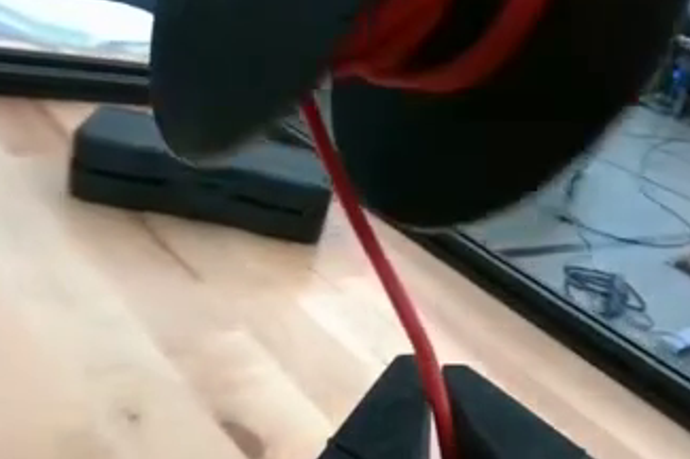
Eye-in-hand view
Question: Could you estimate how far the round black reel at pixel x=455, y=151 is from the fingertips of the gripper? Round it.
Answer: The gap is 0.04 metres.

